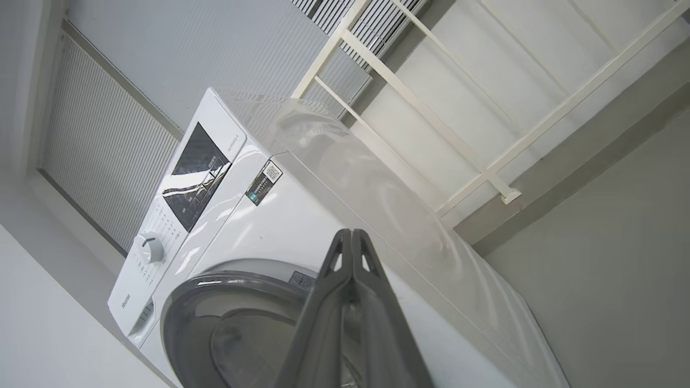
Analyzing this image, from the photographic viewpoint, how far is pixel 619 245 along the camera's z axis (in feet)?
1.921

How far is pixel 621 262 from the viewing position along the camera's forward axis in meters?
0.560

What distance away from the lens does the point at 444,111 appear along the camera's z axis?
89.9cm

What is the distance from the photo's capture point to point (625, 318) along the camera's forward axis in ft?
1.580

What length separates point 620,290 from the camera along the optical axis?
52.3 cm

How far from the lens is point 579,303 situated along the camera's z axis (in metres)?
0.565

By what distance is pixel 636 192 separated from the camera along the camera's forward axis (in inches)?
24.92
